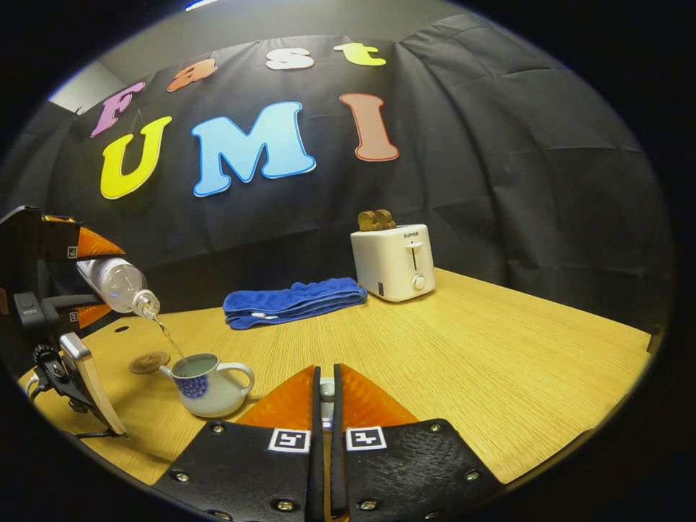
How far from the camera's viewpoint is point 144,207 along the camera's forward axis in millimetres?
512

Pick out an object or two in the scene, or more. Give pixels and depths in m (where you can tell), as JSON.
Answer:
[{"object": "teapot", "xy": [211, 377], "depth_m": 0.164}, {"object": "bottle", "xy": [117, 285]}, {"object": "white toaster", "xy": [394, 261], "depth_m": 0.456}, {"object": "folded blue towel", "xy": [291, 301], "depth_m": 0.509}, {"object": "table", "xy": [475, 362], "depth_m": 0.213}, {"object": "lid", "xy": [327, 391]}]

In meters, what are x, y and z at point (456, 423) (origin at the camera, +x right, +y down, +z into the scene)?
(0.095, 0.149, 0.129)

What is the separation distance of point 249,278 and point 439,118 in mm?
887

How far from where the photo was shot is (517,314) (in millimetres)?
297

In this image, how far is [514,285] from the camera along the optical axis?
573 millimetres

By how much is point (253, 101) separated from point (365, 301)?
0.816 meters

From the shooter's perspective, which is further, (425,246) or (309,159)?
(309,159)

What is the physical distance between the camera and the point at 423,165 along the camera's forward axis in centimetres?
72.4

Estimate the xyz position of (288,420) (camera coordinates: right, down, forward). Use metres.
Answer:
(-0.024, 0.078, 0.075)

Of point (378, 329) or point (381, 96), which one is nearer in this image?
point (378, 329)

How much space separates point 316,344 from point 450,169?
0.707 m

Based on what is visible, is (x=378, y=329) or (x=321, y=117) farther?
(x=321, y=117)

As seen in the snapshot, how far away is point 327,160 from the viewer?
2.114 ft

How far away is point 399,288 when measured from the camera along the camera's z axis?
1.524 feet

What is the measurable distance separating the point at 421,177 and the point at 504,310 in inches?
22.81

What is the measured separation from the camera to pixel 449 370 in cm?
21.2

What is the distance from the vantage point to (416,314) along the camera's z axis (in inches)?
15.74
